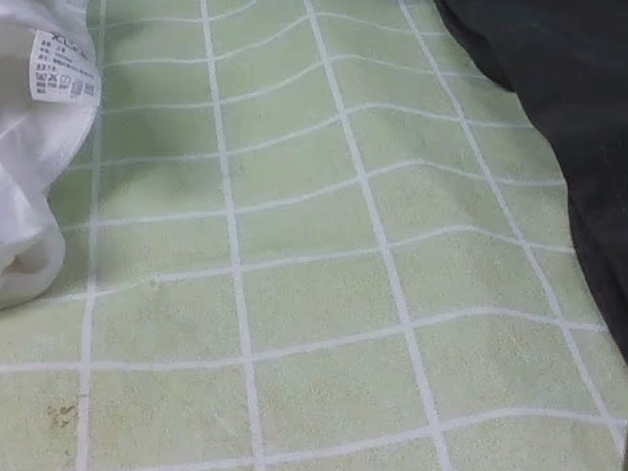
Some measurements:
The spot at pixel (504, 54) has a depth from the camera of 48 cm.
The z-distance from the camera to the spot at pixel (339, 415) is 33 cm.
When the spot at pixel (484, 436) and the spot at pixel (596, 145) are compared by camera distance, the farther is the spot at pixel (596, 145).
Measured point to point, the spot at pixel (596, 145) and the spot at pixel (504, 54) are 7 cm apart.
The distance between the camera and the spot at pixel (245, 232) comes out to 40 cm.
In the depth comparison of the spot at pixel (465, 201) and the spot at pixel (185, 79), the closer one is the spot at pixel (465, 201).
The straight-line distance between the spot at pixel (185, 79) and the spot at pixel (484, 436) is 22 cm.
